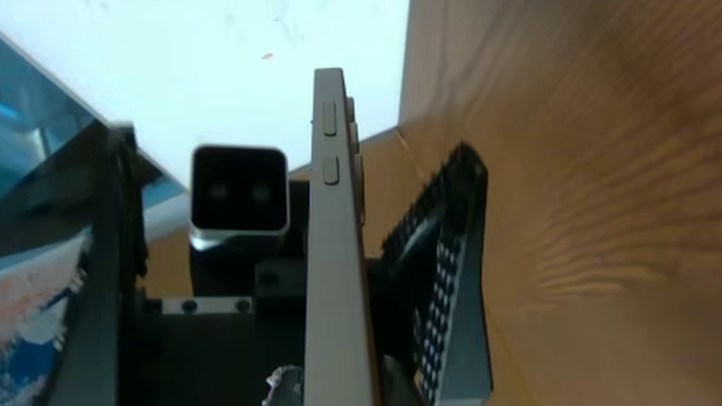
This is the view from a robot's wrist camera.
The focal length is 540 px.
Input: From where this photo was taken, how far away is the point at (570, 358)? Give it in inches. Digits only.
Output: 22.5
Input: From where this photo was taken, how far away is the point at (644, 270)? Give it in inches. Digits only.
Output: 14.3
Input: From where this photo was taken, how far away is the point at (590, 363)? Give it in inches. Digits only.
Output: 20.5
